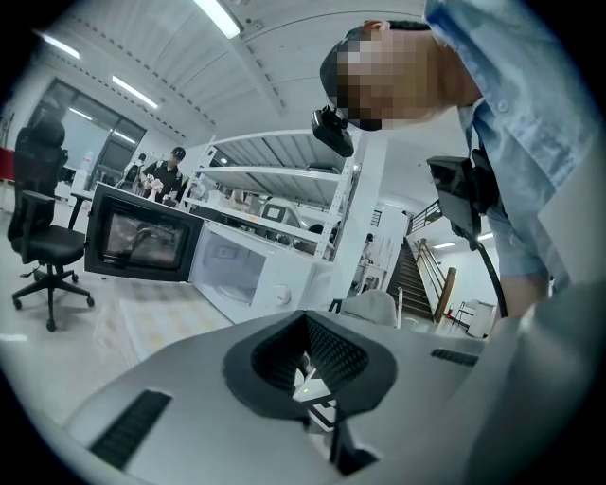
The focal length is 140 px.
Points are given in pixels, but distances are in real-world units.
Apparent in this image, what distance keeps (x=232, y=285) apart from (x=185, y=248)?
0.690ft

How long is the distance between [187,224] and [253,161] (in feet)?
6.106

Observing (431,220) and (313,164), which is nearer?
(313,164)

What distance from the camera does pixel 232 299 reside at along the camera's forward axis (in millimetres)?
397

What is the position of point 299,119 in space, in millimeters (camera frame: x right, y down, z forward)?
(-35, -1868, 1764)

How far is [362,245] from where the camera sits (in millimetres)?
1210

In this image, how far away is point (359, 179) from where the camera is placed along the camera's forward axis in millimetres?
1268

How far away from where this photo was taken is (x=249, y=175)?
1.319 meters

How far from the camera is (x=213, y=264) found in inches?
20.41

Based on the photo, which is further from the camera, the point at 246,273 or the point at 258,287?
the point at 246,273

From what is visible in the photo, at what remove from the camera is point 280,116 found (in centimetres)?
179.0

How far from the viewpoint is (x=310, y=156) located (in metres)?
1.389

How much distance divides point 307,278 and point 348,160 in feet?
3.039

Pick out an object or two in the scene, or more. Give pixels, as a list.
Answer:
- office chair (43, 238)

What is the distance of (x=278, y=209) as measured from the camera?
3.871 feet

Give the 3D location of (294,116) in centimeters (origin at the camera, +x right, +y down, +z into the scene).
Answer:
(-12.3, -194.7, 177.6)

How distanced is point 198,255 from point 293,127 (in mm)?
2372

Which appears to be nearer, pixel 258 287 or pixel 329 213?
pixel 258 287
